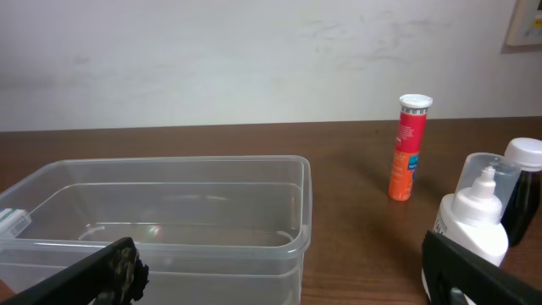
Which answer, right or left, is the true side of the gripper where the orange tube sits in the camera view?
Answer:
right
Suppose a person claims the orange tube is closer to the lens than the white pump bottle near (474, 222). Is that person right or wrong?
Answer:
wrong
From the camera's view, which side of the white cap near (526, 152) should you push, left or right, to slide it toward the orange tube?
Answer:
right
If a pan meant to centre the white pump bottle near (474, 222) went the right way but far too far, which edge of the view would the white pump bottle near (474, 222) drift toward, left or right?
Answer:
left
With col = 1 - int(2 * x / width), which index would the white pump bottle near (474, 222) get, column 0 or column 1?
Answer:
column 0
In a depth map from this camera where larger values mean farther, would the orange tube have a smaller value than the white pump bottle near (474, 222)?
Answer:
no
